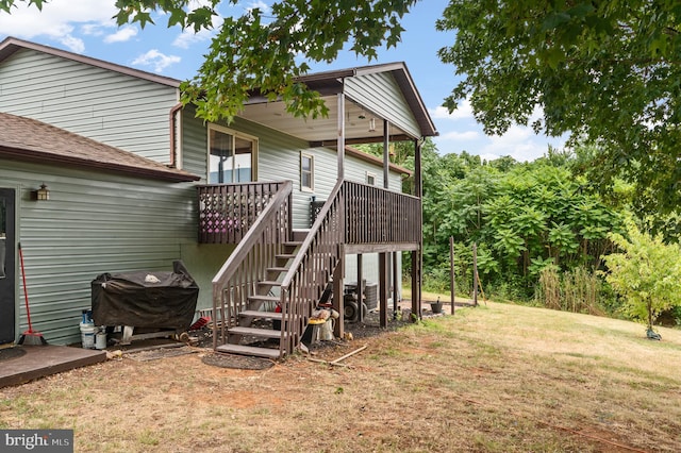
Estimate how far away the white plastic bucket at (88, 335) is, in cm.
738.3
